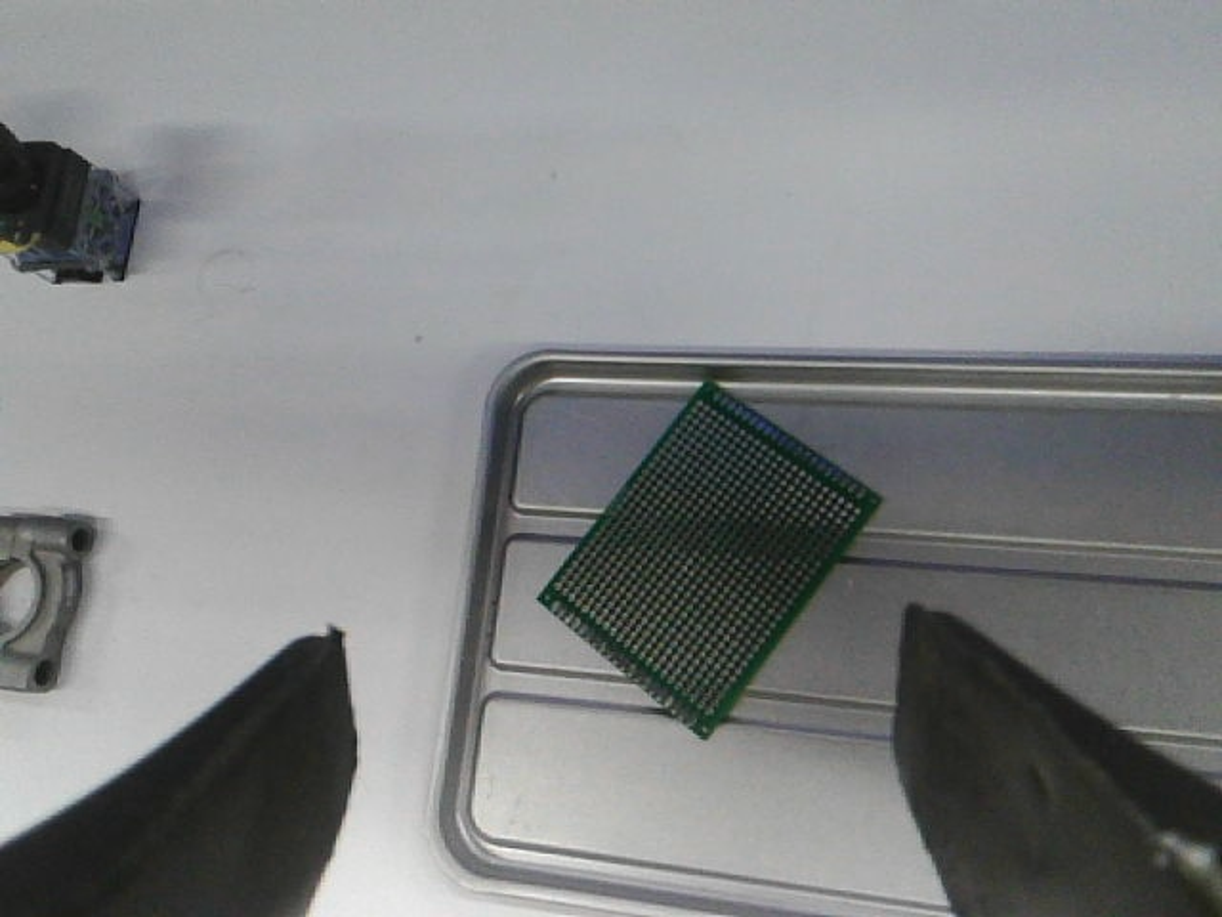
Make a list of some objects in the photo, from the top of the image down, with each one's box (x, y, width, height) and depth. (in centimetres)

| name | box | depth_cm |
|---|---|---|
| black electronic component | [0, 124, 139, 159] | 30.4 |
| silver metal tray | [437, 353, 785, 564] | 24.3 |
| green perforated circuit board | [538, 382, 342, 355] | 25.7 |
| gray metal bracket | [0, 516, 95, 176] | 29.4 |

